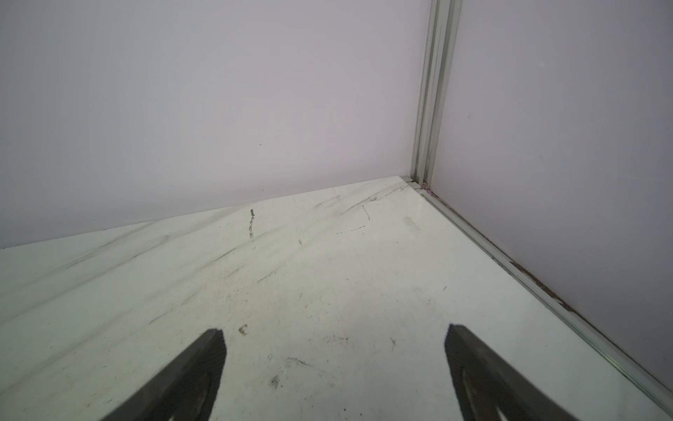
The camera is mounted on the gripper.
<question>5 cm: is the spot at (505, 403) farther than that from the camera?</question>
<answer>Yep.</answer>
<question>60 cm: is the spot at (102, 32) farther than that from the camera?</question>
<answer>Nope.</answer>
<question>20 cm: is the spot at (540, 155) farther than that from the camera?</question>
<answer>Yep.</answer>
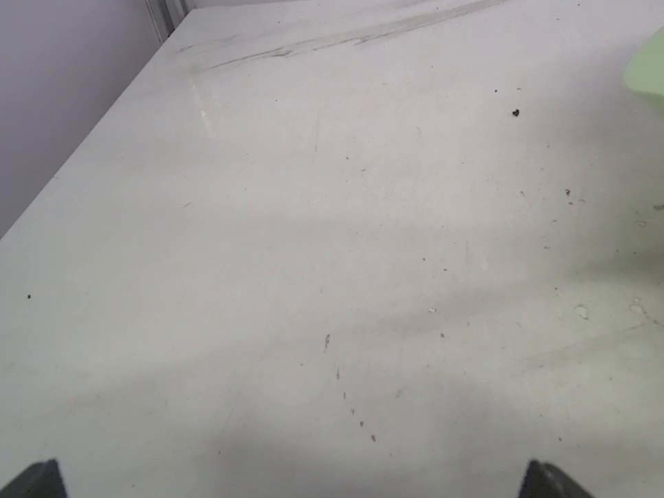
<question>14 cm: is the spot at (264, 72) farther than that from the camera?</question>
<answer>Yep.</answer>
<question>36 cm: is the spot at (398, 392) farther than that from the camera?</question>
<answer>Nope.</answer>
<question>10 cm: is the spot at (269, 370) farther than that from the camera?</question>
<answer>Yep.</answer>
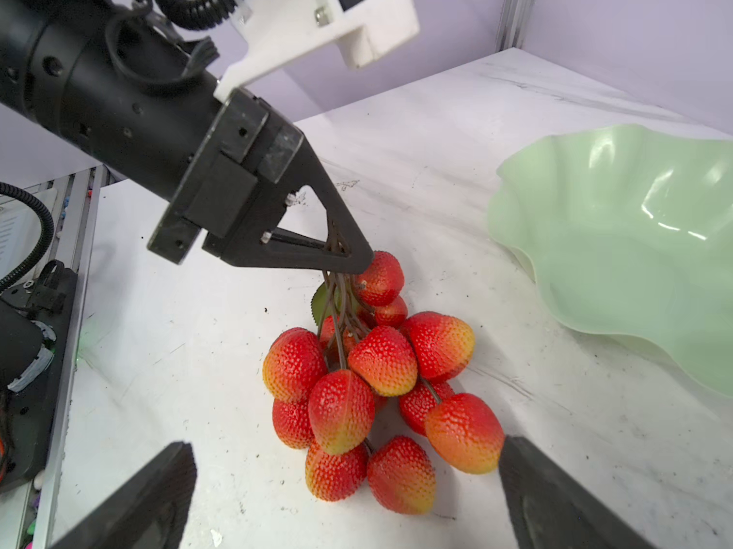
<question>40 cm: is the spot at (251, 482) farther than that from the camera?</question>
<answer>Nope.</answer>
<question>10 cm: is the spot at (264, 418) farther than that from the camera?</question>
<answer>Yep.</answer>
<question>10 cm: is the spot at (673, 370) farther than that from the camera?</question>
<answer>Yep.</answer>
